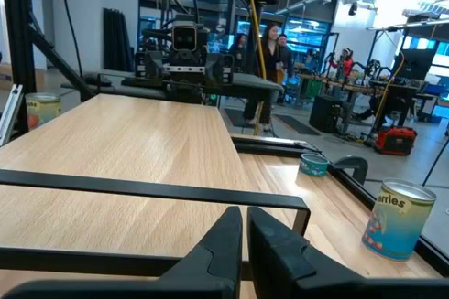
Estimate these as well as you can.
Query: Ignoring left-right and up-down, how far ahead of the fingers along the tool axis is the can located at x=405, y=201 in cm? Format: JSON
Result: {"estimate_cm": 25.2}
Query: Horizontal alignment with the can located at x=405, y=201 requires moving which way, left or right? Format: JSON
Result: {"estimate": "right"}
